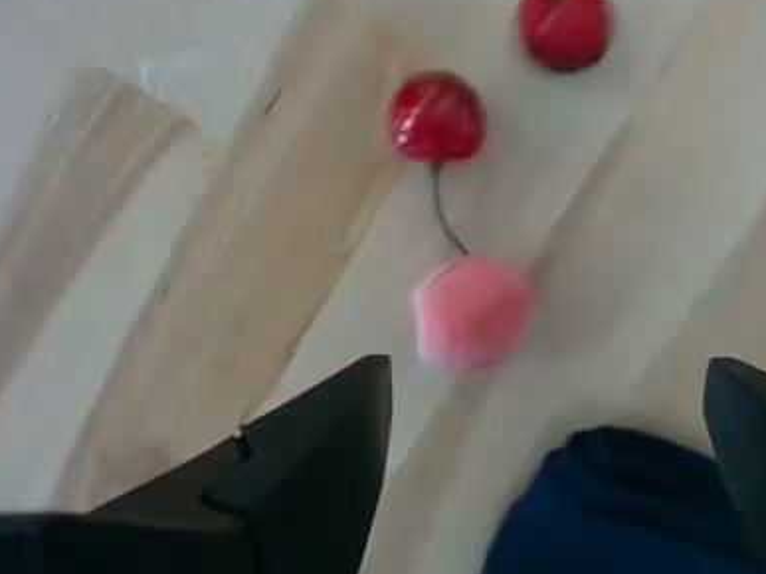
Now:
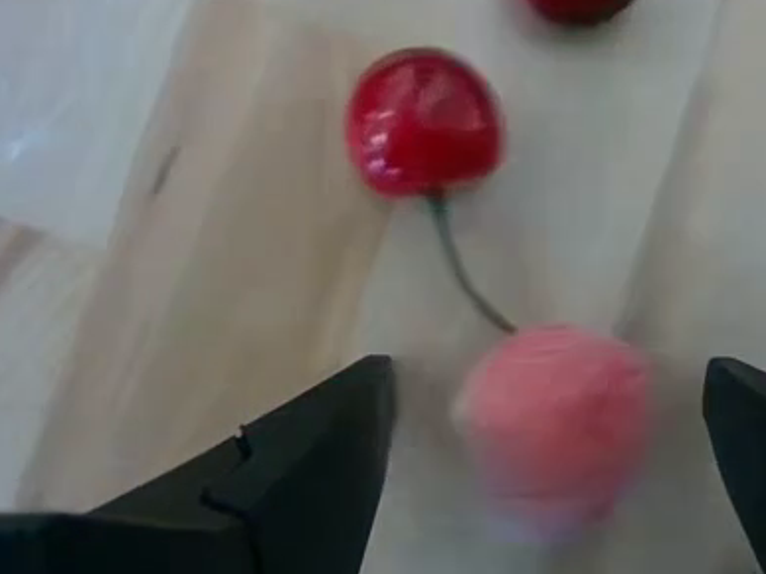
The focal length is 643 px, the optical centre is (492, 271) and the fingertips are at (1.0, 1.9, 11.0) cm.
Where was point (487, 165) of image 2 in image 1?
[470, 153]
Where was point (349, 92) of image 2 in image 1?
[396, 84]
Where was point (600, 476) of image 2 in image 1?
[485, 351]
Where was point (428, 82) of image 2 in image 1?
[444, 96]
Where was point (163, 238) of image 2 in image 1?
[264, 145]
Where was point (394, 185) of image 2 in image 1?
[410, 154]
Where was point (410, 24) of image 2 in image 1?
[447, 38]
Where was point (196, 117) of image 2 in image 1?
[298, 70]
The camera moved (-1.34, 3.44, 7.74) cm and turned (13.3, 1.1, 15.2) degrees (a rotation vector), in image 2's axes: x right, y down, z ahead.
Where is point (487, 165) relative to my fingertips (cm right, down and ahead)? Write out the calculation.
Same point in image 1: (470, 153)
Lens distortion: small
With the camera's turn undone = (470, 153) rotated by (-13.3, -1.1, -15.2) degrees = (448, 313)
Parallax in y = 313 − 165 = 148 px
Pixels from centre = 313 − 271 = 42 px
Depth = (focal length × move down − pixels from centre × move ahead) ÷ parallax = (643 × 3.44 − 42 × 7.74) ÷ 148 = (2211.92 − 325.08) ÷ 148 = 1886.84 ÷ 148 = 12.7 cm
Right of the camera = (x − centre x) × depth ÷ focal length = (487 − 492) × 12.7 ÷ 643 = -0.1 cm
Down from the camera = (y − centre y) × depth ÷ focal length = (165 − 271) × 12.7 ÷ 643 = -2.1 cm
Offset = (right, down, depth) − fingertips = (-0.1, -2.1, 12.7) − (1.0, 1.9, 11.0) = (-1.1, -4.0, 1.7) cm
If I closed now, would that point be between the fingertips? no
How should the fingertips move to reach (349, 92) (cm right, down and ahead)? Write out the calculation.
Same point in image 1: (396, 84)
Lens distortion: small
With the camera's turn undone = (396, 84) rotated by (-13.3, -1.1, -15.2) degrees = (362, 268)
Parallax in y = 268 − 92 = 176 px
Pixels from centre = 268 − 271 = -3 px
Depth = (focal length × move down − pixels from centre × move ahead) ÷ parallax = (643 × 3.44 − (-3) × 7.74) ÷ 176 = (2211.92 − (-23.22)) ÷ 176 = 2235.14 ÷ 176 = 12.7 cm
Right of the camera = (x − centre x) × depth ÷ focal length = (349 − 492) × 12.7 ÷ 643 = -2.8 cm
Down from the camera = (y − centre y) × depth ÷ focal length = (92 − 271) × 12.7 ÷ 643 = -3.5 cm
Offset = (right, down, depth) − fingertips = (-2.8, -3.5, 12.7) − (1.0, 1.9, 11.0) = (-3.8, -5.4, 1.7) cm
If I closed now, would that point be between the fingertips? no
